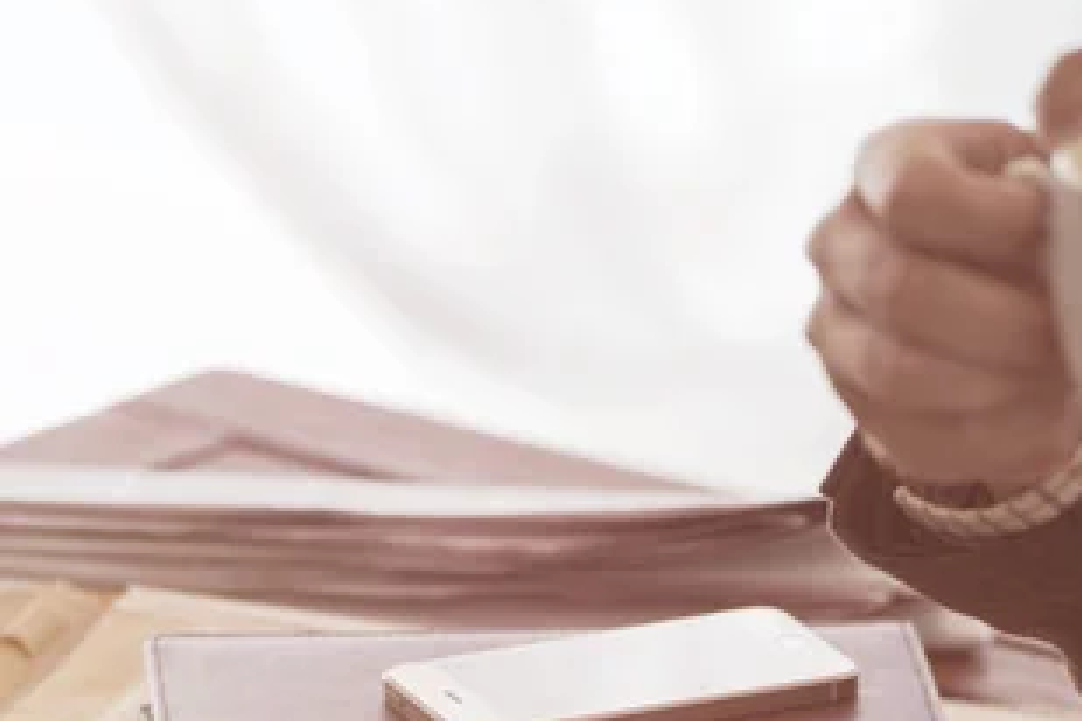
distance camera to the smartphone	1.30 metres
